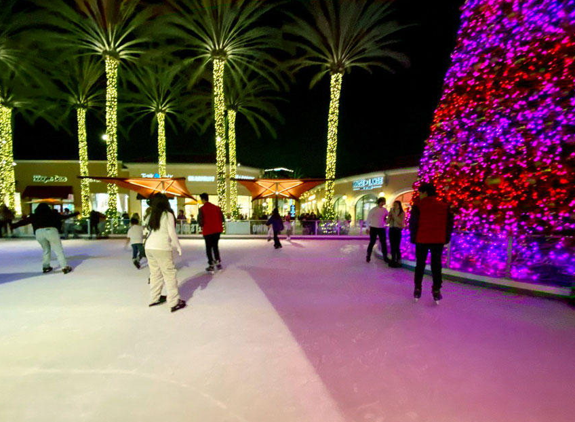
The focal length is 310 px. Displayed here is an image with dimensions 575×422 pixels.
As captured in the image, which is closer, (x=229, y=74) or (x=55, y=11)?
(x=55, y=11)

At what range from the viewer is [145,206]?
99.4ft

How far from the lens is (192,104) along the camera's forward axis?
24.8 meters

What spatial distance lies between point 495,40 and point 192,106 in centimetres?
2354

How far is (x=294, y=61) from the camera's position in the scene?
16.5 meters

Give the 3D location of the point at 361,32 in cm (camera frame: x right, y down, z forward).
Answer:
(374, -902, 1559)

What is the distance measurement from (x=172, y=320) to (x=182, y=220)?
1365cm

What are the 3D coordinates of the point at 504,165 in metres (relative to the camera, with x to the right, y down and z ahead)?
(4.10, -0.86, 5.77)

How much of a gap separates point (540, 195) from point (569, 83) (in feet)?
6.20

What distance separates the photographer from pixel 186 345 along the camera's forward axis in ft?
10.7

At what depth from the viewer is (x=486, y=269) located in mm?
5970

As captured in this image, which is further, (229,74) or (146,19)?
(229,74)

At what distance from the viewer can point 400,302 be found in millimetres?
4641

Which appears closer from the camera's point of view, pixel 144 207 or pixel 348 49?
pixel 348 49

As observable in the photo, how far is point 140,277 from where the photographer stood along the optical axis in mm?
6471

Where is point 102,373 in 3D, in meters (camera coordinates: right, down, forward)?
(-1.62, 1.42, 2.73)

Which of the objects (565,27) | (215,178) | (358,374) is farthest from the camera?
(215,178)

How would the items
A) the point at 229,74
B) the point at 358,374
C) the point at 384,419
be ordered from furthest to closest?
the point at 229,74
the point at 358,374
the point at 384,419

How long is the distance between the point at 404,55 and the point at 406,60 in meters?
0.27

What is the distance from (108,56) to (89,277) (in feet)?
47.0

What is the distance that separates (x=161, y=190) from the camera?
1608cm

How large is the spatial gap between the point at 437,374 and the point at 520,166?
185 inches

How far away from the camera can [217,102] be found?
677 inches
